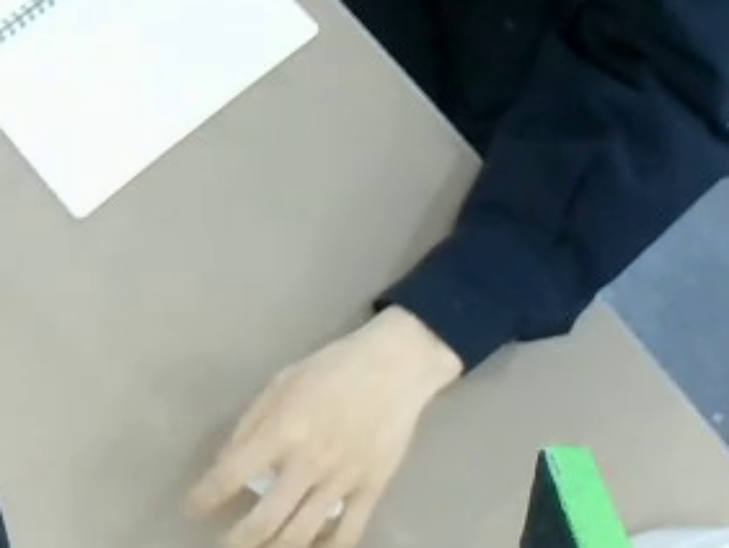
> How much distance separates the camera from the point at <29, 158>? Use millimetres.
Around 576 mm
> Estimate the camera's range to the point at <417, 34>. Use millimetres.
Around 762 mm
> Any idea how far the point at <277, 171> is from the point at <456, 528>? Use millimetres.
Around 253 mm
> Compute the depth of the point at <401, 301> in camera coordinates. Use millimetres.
Around 518 mm
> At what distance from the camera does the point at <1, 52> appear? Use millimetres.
Around 588 mm
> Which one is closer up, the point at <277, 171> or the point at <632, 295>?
The point at <277, 171>
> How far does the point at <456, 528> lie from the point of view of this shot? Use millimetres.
Around 571 mm
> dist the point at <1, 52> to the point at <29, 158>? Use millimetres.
Around 80 mm
